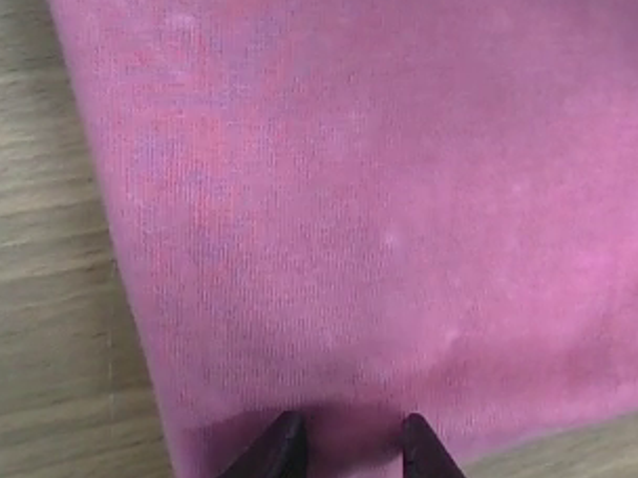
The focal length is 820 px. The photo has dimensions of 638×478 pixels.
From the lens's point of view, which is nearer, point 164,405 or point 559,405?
point 164,405

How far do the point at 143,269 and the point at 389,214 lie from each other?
41mm

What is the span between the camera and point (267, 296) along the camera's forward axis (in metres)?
0.14

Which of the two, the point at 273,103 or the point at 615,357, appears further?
the point at 615,357

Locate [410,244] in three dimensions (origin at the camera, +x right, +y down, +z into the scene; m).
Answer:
(0.016, 0.001, 0.143)

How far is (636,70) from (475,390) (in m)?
0.07

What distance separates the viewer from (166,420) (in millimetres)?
141

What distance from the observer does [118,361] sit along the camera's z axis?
0.14m

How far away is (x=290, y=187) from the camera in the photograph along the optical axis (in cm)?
13.5

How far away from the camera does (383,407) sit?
0.15 m

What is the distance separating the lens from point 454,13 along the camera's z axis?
135 millimetres

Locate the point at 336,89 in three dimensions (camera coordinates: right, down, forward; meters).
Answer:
(0.003, -0.023, 0.133)

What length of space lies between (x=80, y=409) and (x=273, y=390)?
3.3 cm

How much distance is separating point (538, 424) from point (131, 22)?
4.19 inches

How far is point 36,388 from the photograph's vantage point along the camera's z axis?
0.14 m

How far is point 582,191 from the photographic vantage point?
149 millimetres

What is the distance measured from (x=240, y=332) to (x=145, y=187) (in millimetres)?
28

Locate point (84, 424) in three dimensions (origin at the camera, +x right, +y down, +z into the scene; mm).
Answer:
(-41, 32, 144)

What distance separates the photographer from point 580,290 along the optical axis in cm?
15.5

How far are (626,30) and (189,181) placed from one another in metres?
0.08
